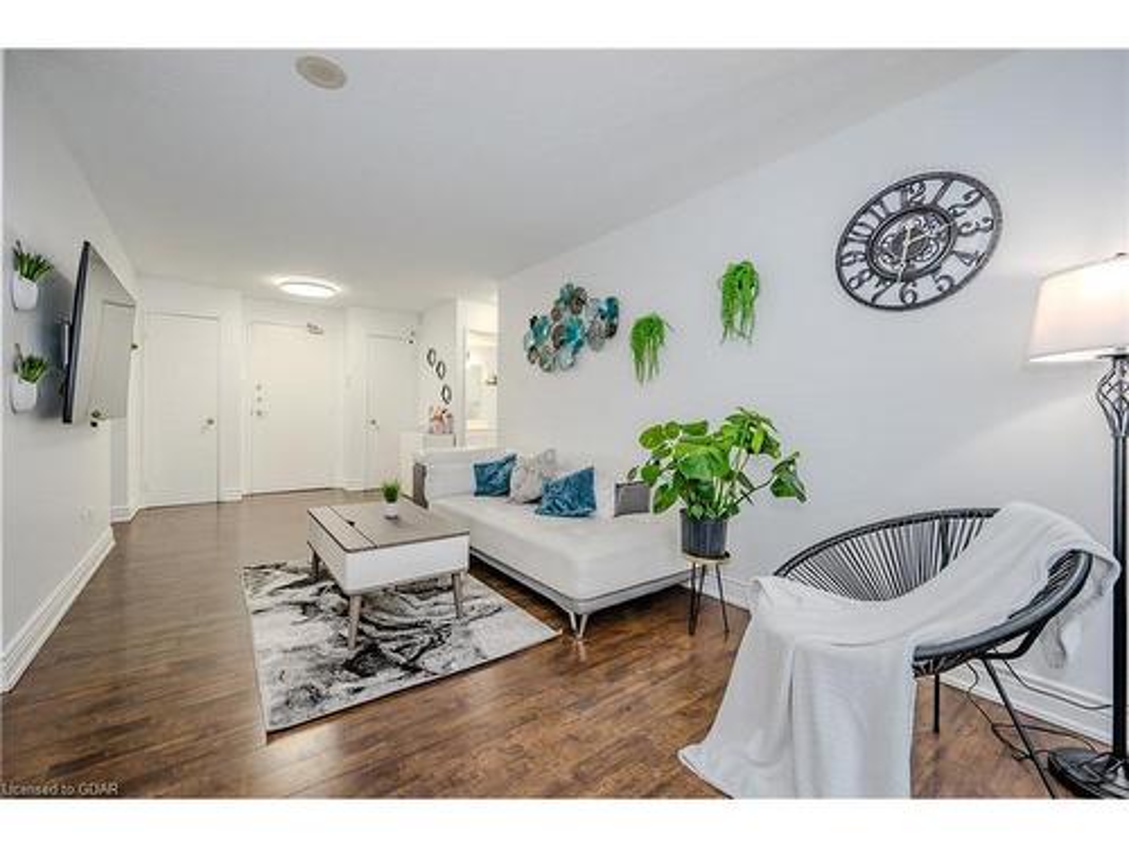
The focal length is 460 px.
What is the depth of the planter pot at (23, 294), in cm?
180.4
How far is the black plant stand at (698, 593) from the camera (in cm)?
223.9
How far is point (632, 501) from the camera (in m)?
2.894
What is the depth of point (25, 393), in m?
1.815
